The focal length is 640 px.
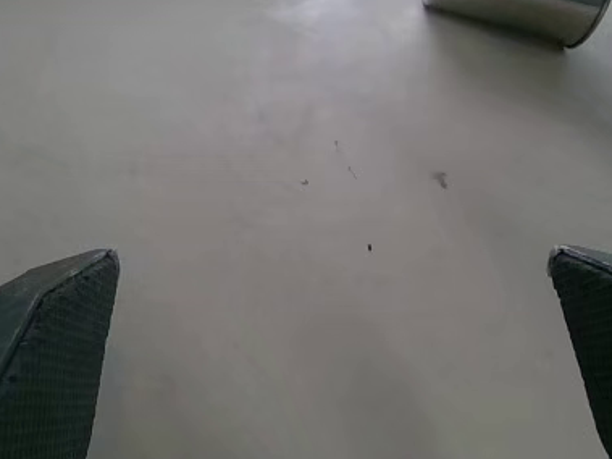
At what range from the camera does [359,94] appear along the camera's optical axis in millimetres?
248

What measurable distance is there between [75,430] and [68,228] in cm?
9.5

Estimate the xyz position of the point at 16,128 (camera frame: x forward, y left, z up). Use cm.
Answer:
(18.4, 8.6, 3.0)

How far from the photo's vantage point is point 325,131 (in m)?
0.226

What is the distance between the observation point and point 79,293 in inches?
3.29

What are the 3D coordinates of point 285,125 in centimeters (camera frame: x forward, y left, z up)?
(22.2, 0.8, 3.6)

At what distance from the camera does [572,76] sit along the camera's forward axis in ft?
1.022

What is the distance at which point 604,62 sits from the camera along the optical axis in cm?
33.2

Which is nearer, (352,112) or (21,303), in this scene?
(21,303)

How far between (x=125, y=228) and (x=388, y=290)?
74 mm

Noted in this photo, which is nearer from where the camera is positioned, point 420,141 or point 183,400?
point 183,400

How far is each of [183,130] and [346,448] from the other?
113mm

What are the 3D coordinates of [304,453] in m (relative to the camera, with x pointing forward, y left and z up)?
(0.140, 0.000, -0.049)

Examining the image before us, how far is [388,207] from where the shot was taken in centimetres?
20.7

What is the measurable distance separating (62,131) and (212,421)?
102mm

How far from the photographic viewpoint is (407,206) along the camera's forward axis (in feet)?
0.690

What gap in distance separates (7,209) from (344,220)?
0.096 m

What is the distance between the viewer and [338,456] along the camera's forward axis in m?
0.141

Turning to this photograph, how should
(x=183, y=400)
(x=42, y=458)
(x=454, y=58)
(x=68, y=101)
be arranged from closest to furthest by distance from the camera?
(x=42, y=458) → (x=183, y=400) → (x=68, y=101) → (x=454, y=58)

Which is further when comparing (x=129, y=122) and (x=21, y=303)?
(x=129, y=122)

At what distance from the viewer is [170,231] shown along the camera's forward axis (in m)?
0.173

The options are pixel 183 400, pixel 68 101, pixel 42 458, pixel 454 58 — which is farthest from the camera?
pixel 454 58

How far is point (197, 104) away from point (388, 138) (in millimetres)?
69
